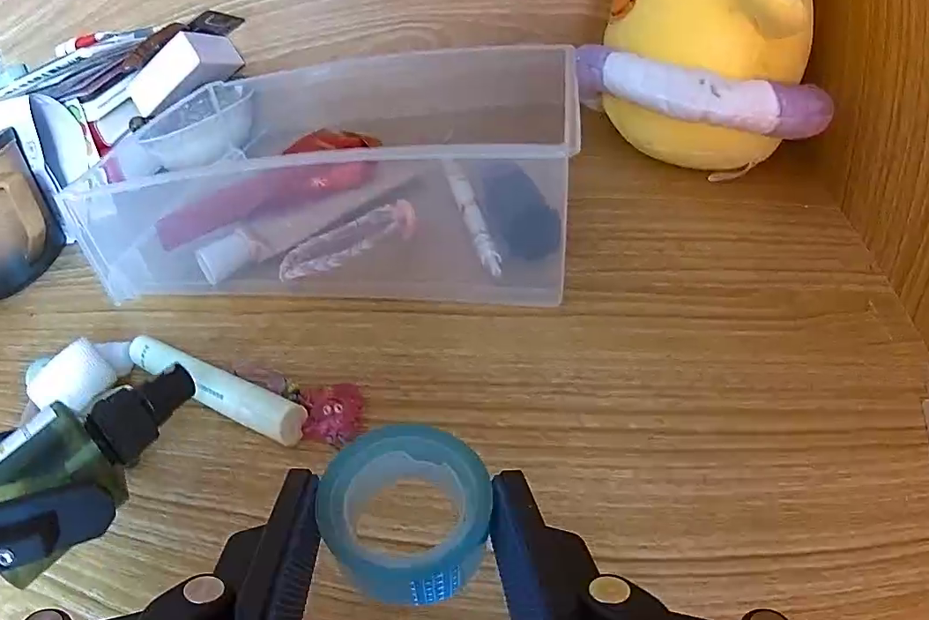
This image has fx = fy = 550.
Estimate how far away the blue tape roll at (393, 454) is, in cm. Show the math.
Physical size ≈ 4.0 cm
Edge pixels: (394, 603), (411, 425)
Size in pixels = √((411 − 394)² + (603 − 425)²) = 179 px
Distance = focal length × physical size / size in pixels = 550 × 4.0 / 179 = 12.3 cm
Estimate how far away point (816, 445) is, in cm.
14.7
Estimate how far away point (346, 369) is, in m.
0.22
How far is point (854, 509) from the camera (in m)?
0.13
